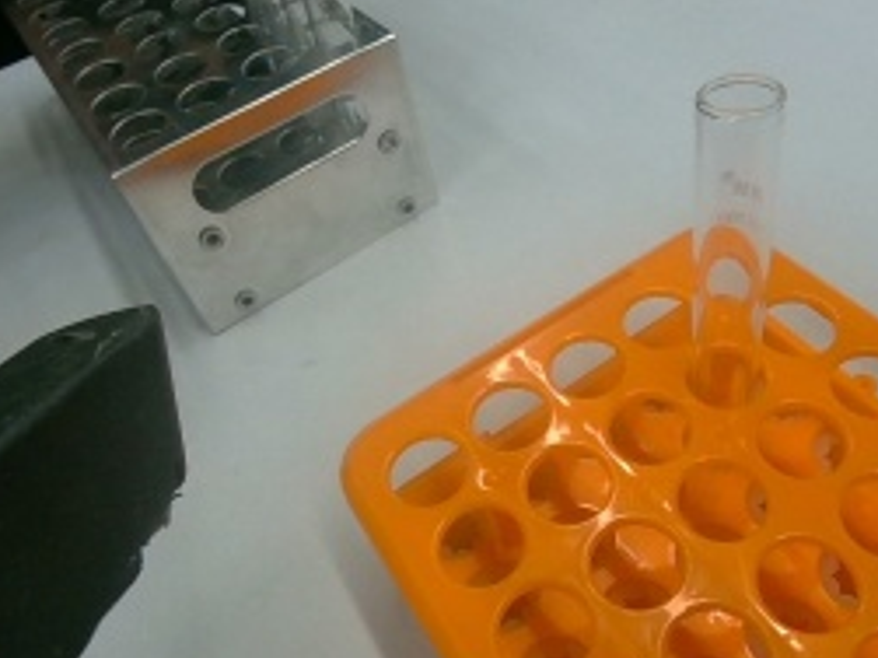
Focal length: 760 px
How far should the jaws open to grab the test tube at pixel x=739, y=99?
About 0.014 m.
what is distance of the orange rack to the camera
That's 0.145 m.
